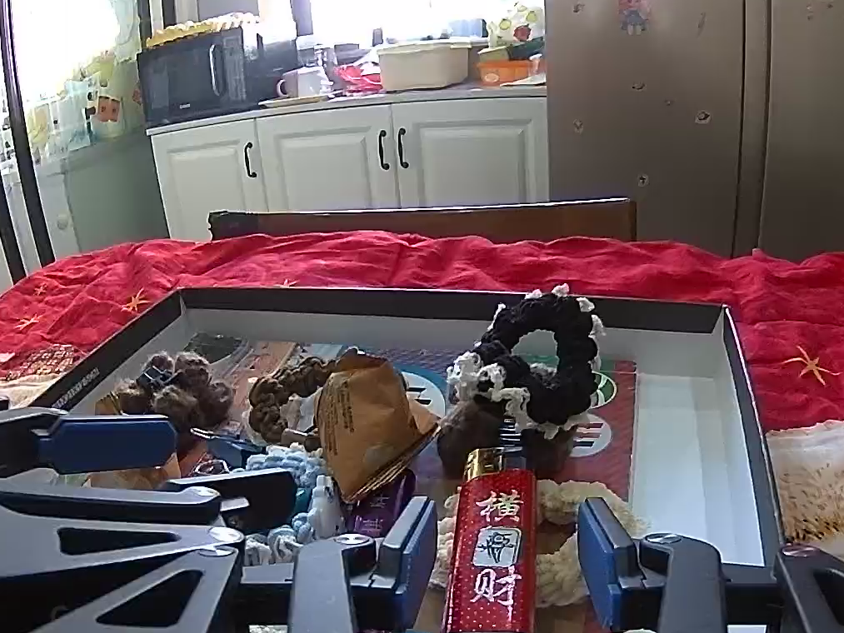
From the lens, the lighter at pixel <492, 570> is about 16.3 cm away.
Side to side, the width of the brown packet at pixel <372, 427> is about 3.9 cm.
